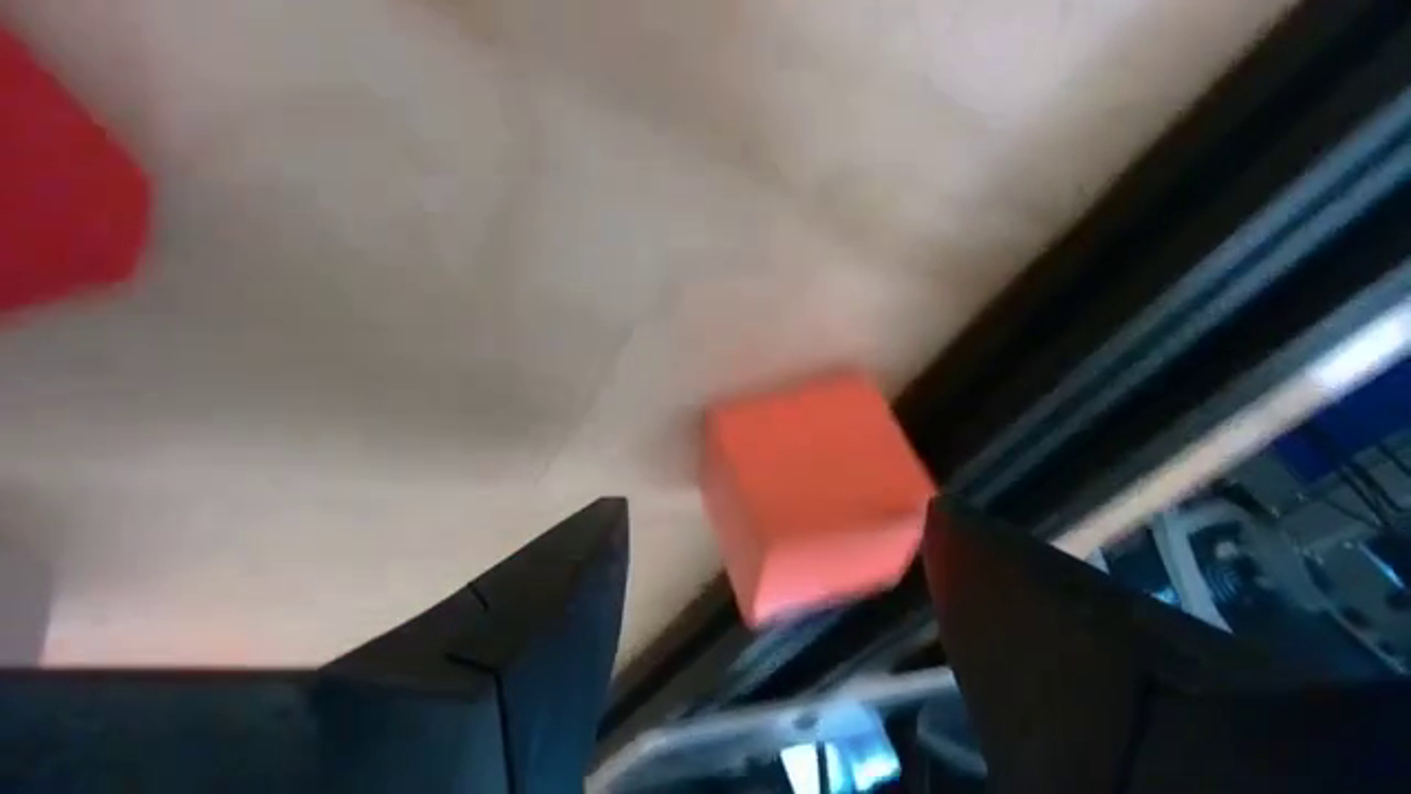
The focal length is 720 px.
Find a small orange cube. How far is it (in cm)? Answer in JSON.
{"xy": [812, 490], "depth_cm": 11.7}
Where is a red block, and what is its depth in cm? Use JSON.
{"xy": [62, 188], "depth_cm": 5.7}
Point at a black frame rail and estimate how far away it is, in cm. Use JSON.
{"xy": [1147, 287], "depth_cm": 10.8}
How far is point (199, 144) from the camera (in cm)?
6.8
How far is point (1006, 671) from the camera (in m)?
0.08
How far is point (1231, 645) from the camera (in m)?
0.06
